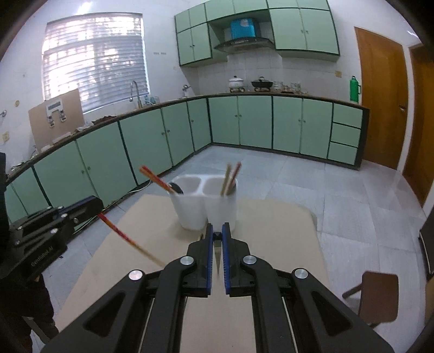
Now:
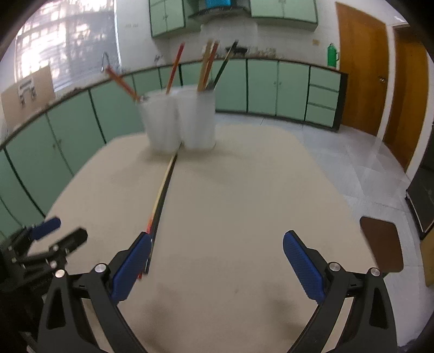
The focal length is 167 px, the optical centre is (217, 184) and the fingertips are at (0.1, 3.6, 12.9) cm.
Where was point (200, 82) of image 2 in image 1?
[224, 187]
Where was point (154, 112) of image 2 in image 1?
[184, 202]
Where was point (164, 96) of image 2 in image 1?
[193, 192]
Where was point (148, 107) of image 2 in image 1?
[178, 197]
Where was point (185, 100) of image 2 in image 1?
[211, 199]
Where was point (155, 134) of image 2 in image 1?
[184, 216]
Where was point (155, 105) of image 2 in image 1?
[184, 198]
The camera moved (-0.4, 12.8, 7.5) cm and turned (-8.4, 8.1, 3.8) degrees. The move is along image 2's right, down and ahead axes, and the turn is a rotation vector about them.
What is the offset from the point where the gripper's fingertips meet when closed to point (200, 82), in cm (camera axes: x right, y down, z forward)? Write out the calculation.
Match in image 1: (224, 187)
Lens distortion: too large to triangulate
Depth by eye ≈ 22.8 cm
Right of the camera ≈ -2.6 cm
Down from the camera ≈ -16.3 cm
From the fingertips = (right, down, depth) − fingertips = (-2.6, -16.3, 22.8) − (0.1, 3.6, 12.9) = (-2.7, -19.9, 9.9) cm
Between the fingers? no
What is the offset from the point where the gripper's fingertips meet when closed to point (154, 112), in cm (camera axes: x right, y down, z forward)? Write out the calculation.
Match in image 1: (184, 202)
Lens distortion: too large to triangulate
Depth by eye ≈ 26.7 cm
Right of the camera ≈ -11.5 cm
Down from the camera ≈ -13.3 cm
From the fingertips = (right, down, depth) − fingertips = (-11.5, -13.3, 26.7) − (0.1, 3.6, 12.9) = (-11.6, -16.9, 13.8) cm
Between the fingers? no
